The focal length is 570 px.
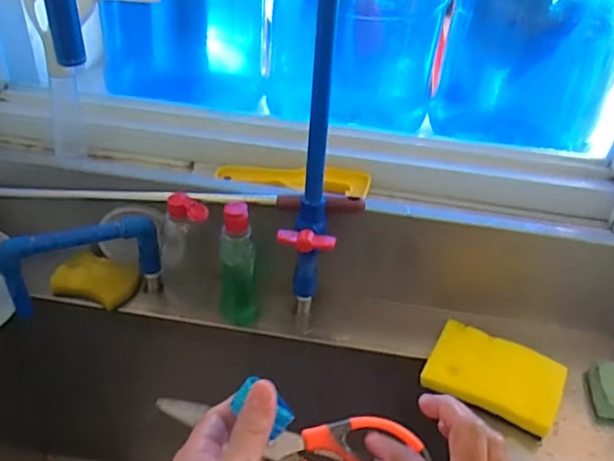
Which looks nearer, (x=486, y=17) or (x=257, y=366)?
(x=486, y=17)

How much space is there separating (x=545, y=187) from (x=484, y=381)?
293 millimetres

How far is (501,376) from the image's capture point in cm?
65.4

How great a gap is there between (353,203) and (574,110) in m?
0.437

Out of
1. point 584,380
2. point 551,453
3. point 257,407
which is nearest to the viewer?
point 257,407

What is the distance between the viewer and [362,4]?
0.801 metres

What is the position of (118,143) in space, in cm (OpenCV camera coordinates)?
(-25.7, -11.9, 77.6)

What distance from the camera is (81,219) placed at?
79.2 cm

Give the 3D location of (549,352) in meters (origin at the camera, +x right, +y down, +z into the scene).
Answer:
(0.320, 0.161, 0.754)

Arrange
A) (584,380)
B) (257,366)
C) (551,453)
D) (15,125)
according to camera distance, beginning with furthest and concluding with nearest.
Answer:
(257,366)
(15,125)
(584,380)
(551,453)

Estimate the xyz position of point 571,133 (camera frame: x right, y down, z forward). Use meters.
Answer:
(0.408, -0.150, 0.881)

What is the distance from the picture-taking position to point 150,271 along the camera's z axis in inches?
29.56

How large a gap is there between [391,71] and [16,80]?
0.547 m

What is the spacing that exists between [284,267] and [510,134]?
436 mm

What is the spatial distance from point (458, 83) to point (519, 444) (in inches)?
21.71

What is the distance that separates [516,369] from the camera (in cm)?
66.4

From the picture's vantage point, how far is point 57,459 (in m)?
0.985

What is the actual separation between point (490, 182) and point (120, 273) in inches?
20.62

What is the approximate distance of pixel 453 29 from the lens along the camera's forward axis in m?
0.867

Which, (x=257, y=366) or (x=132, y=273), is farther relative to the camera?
(x=257, y=366)

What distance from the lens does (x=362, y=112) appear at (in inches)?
35.21

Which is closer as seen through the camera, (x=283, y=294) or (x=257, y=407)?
(x=257, y=407)

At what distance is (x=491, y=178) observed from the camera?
0.804 metres
